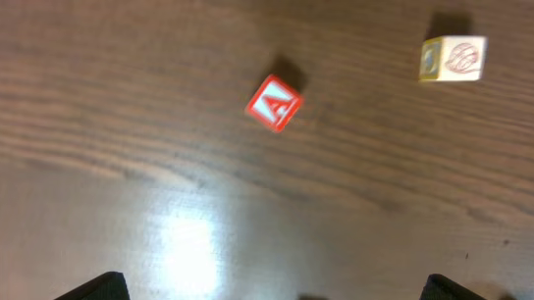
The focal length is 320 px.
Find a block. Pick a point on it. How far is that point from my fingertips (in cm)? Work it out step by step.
Where the fingertips would meet: at (268, 289), depth ≈ 9.5 cm
Block: at (453, 53), depth ≈ 21.9 cm
Forward = object depth - fingertip depth = 21.9 - 9.5 = 12.4 cm
Right of the fingertips ≈ 12.7 cm
Down from the fingertips ≈ -11.9 cm
Total distance = sqrt(forward^2 + right^2 + down^2) = sqrt(12.4^2 + 12.7^2 + (-11.9)^2) = 21.4 cm
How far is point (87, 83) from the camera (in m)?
0.244
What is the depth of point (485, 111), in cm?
26.2
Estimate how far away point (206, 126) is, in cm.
25.6
